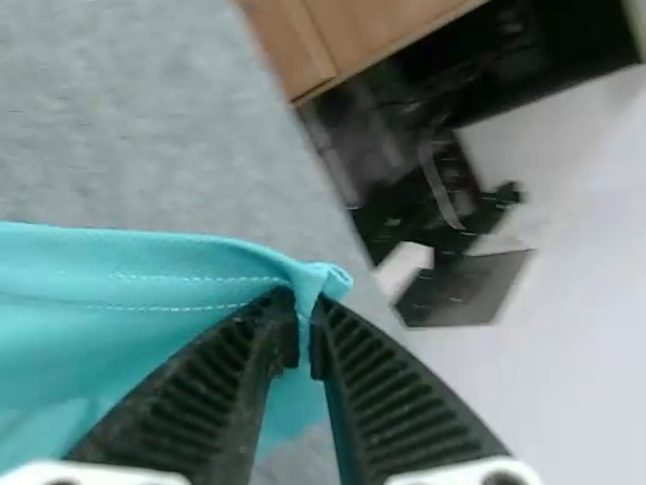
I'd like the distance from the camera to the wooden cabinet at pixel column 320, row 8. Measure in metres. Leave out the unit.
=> 1.022
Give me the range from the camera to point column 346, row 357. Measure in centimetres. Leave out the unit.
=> 10.6
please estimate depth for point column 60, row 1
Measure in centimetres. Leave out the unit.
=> 32.0
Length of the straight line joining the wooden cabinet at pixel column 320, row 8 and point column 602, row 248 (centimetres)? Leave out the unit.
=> 69.6
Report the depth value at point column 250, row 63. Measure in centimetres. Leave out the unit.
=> 39.7
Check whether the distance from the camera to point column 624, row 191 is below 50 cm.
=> no
